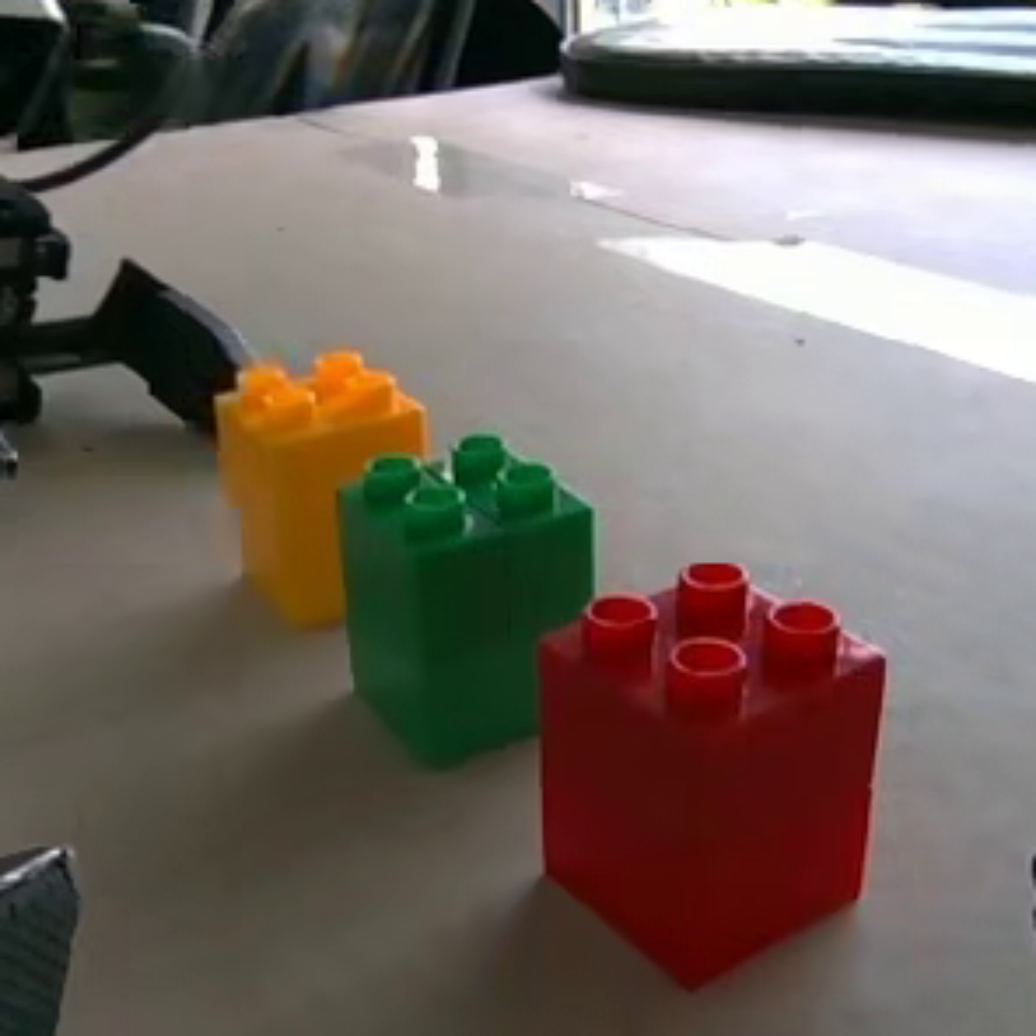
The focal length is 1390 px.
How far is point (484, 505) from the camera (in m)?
0.215
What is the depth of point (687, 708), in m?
0.156
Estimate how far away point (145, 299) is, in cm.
34.7
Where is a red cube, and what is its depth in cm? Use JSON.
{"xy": [712, 712], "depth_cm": 15.5}
